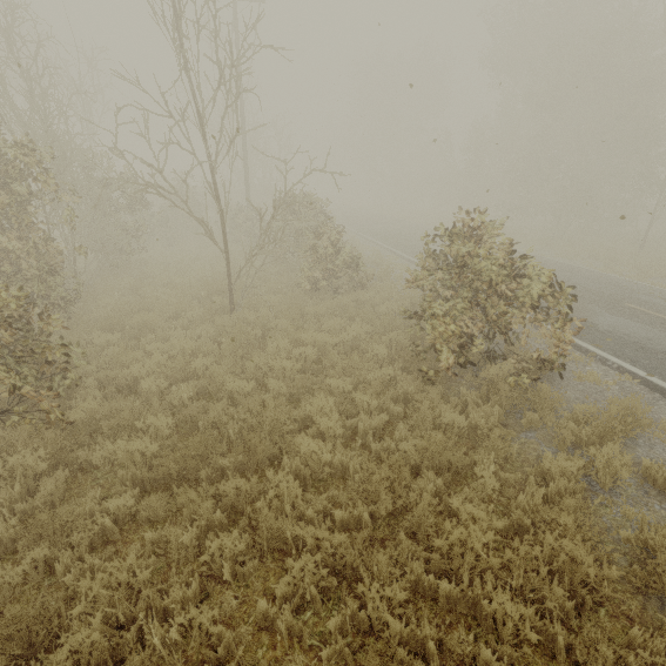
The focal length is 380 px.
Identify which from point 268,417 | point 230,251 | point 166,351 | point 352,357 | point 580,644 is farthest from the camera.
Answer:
point 230,251

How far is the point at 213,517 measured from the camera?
173 inches

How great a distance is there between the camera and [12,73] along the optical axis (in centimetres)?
3334

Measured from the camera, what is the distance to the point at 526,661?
351 cm

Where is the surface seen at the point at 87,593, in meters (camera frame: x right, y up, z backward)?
(-2.36, -2.49, -3.65)

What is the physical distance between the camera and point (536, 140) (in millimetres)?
29255

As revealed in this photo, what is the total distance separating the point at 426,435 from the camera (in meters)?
5.58

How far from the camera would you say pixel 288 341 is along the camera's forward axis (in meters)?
8.29

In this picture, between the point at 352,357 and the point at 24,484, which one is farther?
the point at 352,357

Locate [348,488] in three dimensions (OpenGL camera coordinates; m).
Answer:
(0.20, -2.10, -5.21)

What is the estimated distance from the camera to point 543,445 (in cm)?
601

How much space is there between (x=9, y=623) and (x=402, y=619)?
3.43 metres

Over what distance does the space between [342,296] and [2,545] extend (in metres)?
9.50

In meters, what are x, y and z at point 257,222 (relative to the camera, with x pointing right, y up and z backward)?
(-3.97, 5.83, -19.44)

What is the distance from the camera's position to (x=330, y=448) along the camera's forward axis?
542cm

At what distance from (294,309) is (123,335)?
4.35m

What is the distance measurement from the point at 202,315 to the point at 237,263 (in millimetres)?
7211

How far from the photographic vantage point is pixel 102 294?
11.6 meters

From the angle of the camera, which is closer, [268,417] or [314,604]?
[314,604]

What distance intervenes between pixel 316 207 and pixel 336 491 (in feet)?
40.3

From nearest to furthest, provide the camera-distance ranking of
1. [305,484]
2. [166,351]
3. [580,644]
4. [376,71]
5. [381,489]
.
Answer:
[580,644] → [381,489] → [305,484] → [166,351] → [376,71]

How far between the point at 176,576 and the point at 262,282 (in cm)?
1066

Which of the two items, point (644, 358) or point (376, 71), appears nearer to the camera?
point (644, 358)
